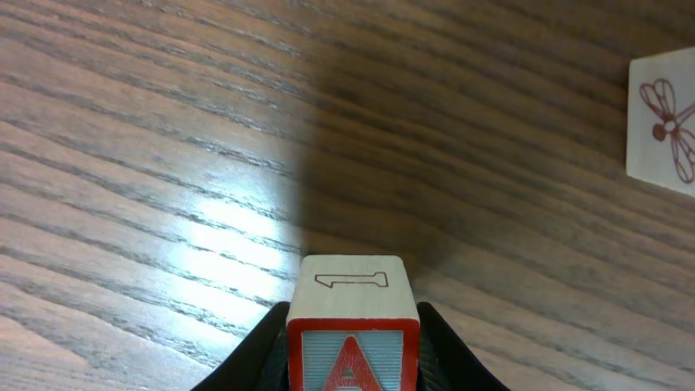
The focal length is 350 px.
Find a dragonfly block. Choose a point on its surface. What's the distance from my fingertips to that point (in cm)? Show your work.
Where the fingertips would meet: at (346, 320), depth ≈ 9.5 cm
Dragonfly block: at (665, 113), depth ≈ 8.1 cm
Forward = object depth − fingertip depth = 8.1 − 9.5 = -1.4 cm
Right of the fingertips ≈ 7.4 cm
Down from the fingertips ≈ -5.3 cm
Straight-line distance = √(forward² + right² + down²) = √((-1.4)² + 7.4² + (-5.3)²) = 9.2 cm
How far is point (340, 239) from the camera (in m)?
0.105
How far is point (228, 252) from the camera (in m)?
0.105
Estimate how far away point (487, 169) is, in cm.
9.9
